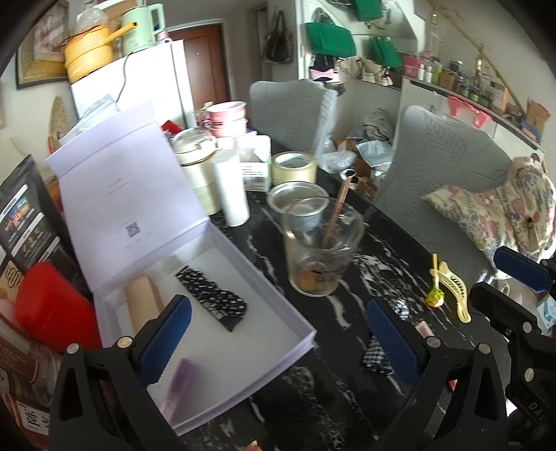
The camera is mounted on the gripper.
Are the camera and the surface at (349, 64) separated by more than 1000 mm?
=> Yes
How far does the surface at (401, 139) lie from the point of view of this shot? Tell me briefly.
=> Estimated at 442 mm.
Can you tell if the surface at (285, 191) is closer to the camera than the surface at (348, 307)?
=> No
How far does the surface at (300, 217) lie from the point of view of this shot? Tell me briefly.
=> 245 mm from the camera.
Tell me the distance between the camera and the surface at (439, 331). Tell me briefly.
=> 213 mm from the camera.
